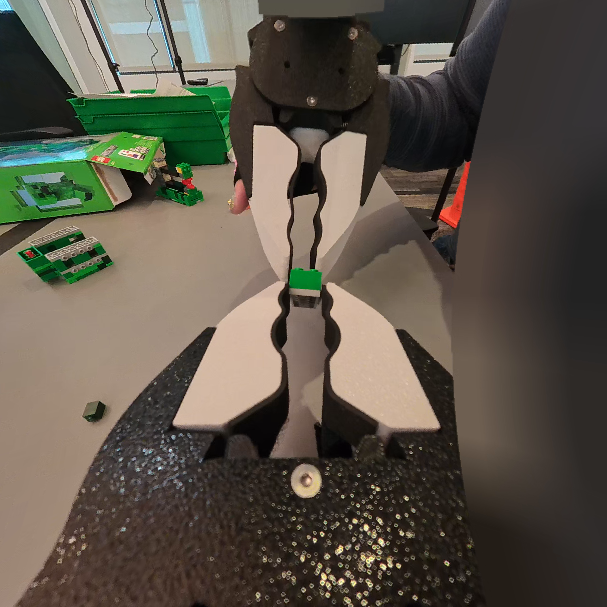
<question>The small assembly at <304, 289> is how far from the camera? Use a full sentence.</question>
<answer>The camera's distance to the small assembly at <304, 289> comes out to 12.8 centimeters.</answer>
<question>Which is the far one, the opened green box at <56, 184> or pixel <254, 370>? Use a full sentence.</question>
<answer>Of the opened green box at <56, 184> and pixel <254, 370>, the more distant from the viewpoint is the opened green box at <56, 184>.</answer>
<question>Check whether the table at <184, 315> lies at a greater depth than the small figure build at <180, 188>. (Y/N)</question>
<answer>N</answer>
